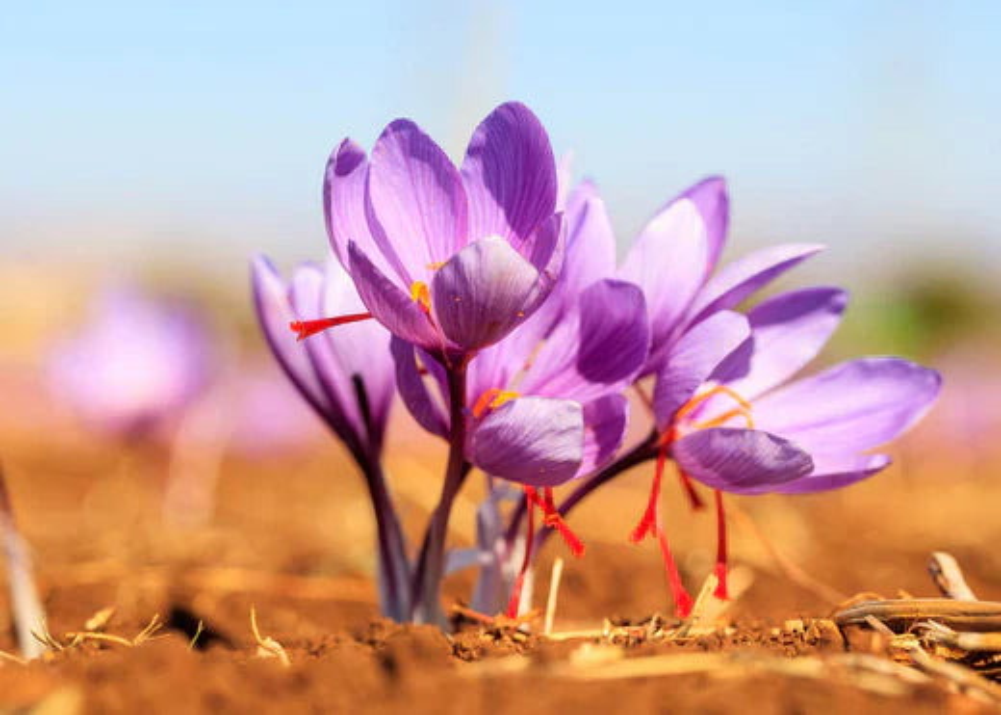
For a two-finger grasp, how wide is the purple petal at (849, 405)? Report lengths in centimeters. 1.7 centimeters
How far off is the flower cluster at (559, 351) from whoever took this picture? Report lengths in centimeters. 31.0 centimeters
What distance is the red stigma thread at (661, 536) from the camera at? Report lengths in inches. 12.4 inches
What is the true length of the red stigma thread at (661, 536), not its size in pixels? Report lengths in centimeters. 3.1 centimeters
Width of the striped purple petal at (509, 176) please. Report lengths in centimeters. 1.5 centimeters
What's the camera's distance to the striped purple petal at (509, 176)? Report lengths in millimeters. 294 millimeters
